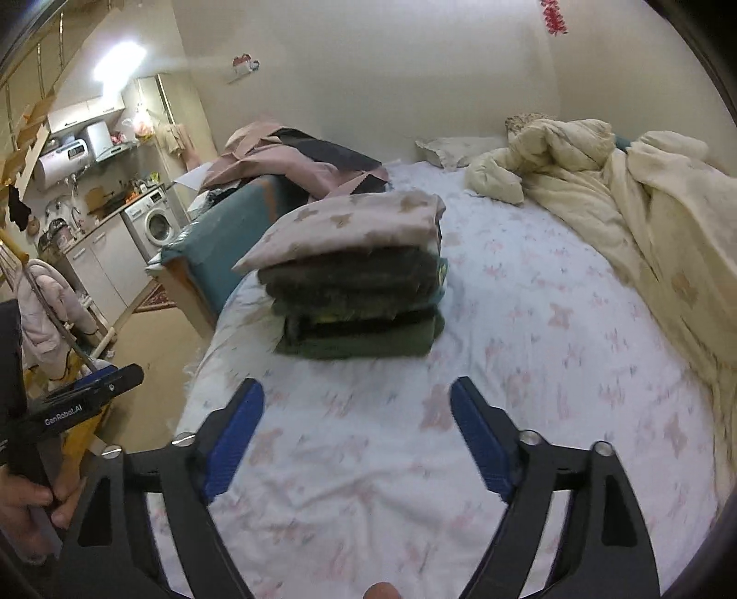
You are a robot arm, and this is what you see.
Of the spot at pixel <401, 545> and the spot at pixel <299, 190>, the one sitting further away is the spot at pixel <299, 190>.
The spot at pixel <557, 200> appears at a camera distance of 25.4 inches.
The spot at pixel <253, 78> lies at a distance from the spot at pixel <299, 190> of about 35.9 inches.
Along the camera's viewing axis, the spot at pixel <283, 537> is 9.6 inches out.
The spot at pixel <401, 545> and the spot at pixel <595, 235> are 29.1 inches apart.
